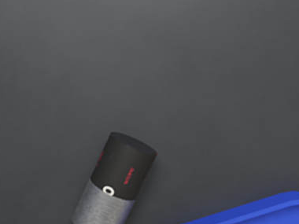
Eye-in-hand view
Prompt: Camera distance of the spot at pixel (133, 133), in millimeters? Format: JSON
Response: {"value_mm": 232}

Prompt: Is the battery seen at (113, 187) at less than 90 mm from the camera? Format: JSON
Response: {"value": false}

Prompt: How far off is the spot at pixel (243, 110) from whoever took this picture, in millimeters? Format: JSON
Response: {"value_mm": 234}

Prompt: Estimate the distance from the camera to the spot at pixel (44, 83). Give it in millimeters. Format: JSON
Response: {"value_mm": 224}

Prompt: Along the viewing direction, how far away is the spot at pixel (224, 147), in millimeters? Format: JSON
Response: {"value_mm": 237}

